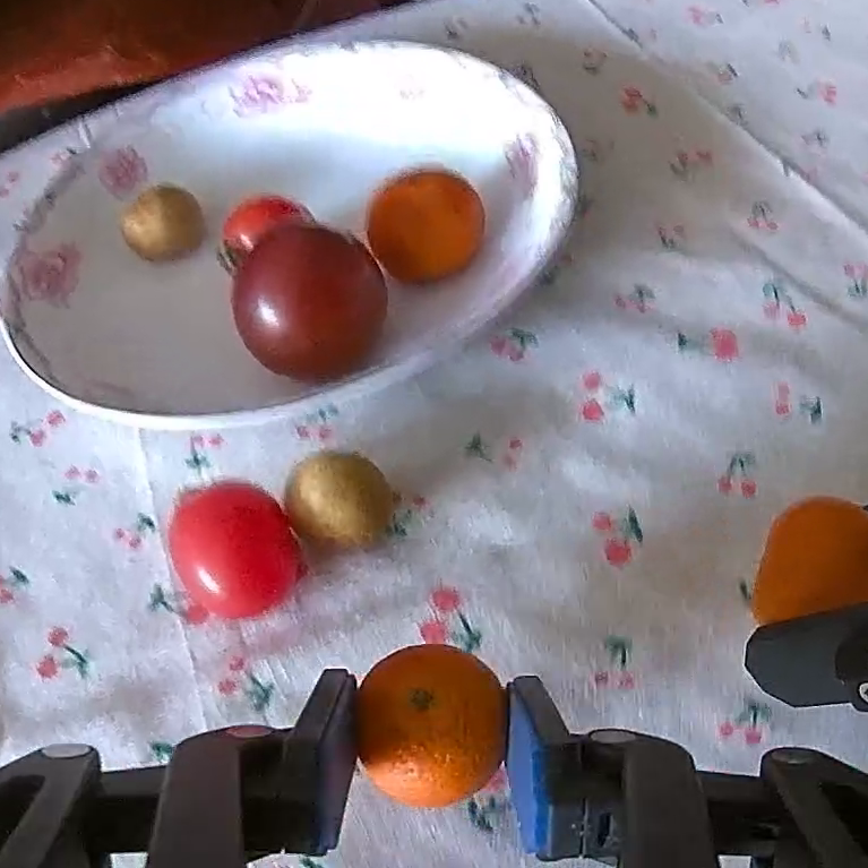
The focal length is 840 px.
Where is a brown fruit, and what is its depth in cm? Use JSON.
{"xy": [338, 499], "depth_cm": 19.4}
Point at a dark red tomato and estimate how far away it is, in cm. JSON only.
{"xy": [310, 301], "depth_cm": 21.0}
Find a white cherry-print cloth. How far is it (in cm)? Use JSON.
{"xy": [766, 256], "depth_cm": 24.4}
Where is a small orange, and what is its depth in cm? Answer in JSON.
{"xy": [432, 725], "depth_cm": 14.5}
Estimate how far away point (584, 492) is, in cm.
21.1
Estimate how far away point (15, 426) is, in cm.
24.9
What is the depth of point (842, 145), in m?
0.268
